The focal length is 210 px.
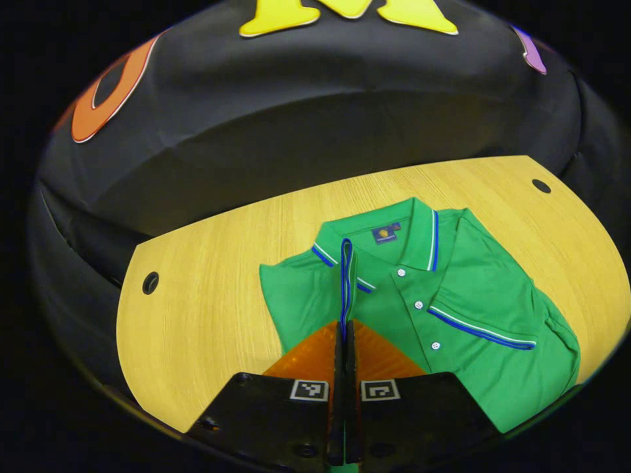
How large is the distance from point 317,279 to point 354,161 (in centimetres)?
22.9

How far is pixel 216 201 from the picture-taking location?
0.36m

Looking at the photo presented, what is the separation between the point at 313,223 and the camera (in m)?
0.30

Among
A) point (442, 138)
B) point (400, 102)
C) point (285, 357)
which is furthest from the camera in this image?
point (442, 138)

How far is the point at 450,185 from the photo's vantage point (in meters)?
0.29

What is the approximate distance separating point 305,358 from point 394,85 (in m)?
0.36

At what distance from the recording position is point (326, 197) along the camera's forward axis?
340mm

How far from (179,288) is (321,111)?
36.5 cm

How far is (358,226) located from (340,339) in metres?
0.19

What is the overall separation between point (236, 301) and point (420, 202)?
28.9 cm

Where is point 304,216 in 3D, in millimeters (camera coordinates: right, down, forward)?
(-17, -35, 321)

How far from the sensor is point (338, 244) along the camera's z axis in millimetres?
256

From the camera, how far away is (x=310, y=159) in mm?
316

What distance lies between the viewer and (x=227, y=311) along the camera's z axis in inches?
9.28

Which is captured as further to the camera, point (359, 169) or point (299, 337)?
point (359, 169)

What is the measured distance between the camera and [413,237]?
233mm

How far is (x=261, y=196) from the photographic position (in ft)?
1.20

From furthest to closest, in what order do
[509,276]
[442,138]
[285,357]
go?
[442,138] > [509,276] > [285,357]

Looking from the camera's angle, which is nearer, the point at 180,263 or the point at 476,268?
the point at 476,268

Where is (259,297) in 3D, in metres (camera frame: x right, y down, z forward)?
(-0.071, 0.083, 0.241)

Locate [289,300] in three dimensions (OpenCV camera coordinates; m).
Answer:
(-0.031, 0.082, 0.228)

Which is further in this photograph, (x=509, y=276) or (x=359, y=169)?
(x=359, y=169)

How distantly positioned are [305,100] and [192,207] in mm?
289
